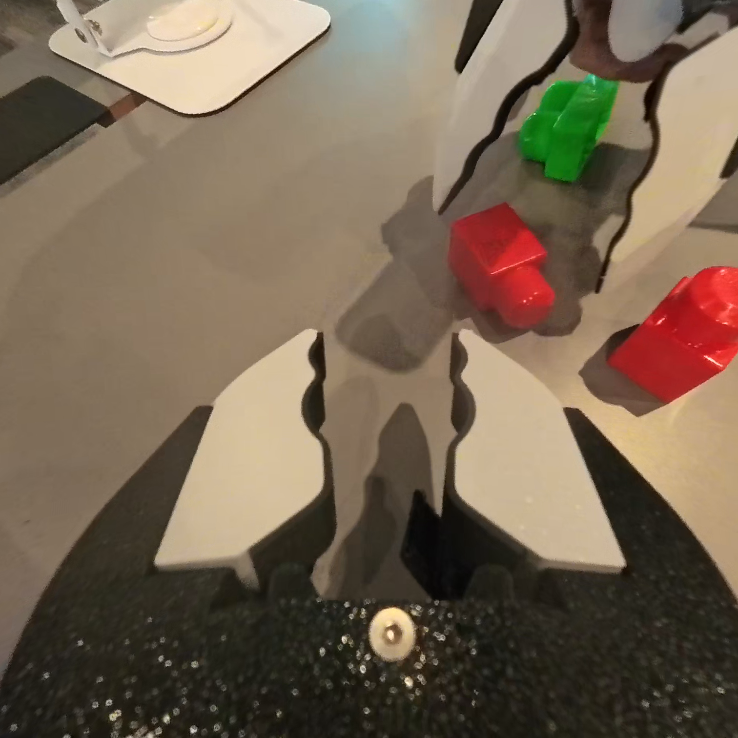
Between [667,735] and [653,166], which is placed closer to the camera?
[667,735]

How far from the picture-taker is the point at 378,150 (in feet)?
0.872

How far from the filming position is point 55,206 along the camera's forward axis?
275 millimetres

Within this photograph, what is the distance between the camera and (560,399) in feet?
0.593

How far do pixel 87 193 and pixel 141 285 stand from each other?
101mm

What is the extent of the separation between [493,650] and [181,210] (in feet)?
0.948

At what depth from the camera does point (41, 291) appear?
0.799 ft

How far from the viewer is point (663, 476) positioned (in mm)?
162

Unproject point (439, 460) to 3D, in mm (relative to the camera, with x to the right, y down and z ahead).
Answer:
(32, 41, 176)

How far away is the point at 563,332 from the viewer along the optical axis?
195 millimetres

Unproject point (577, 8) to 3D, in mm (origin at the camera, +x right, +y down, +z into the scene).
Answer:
(84, -145, 150)

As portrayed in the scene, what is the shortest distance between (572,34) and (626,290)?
120 millimetres

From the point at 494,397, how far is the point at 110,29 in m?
0.487

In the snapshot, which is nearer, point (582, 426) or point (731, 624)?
point (731, 624)

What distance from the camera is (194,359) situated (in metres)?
0.212

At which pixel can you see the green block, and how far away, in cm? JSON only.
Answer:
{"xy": [563, 126], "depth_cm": 21.1}

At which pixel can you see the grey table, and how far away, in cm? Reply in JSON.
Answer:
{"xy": [122, 273], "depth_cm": 24.3}

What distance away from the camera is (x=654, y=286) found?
0.199 metres

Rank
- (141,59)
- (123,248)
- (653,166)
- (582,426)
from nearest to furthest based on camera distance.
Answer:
(582,426)
(653,166)
(123,248)
(141,59)
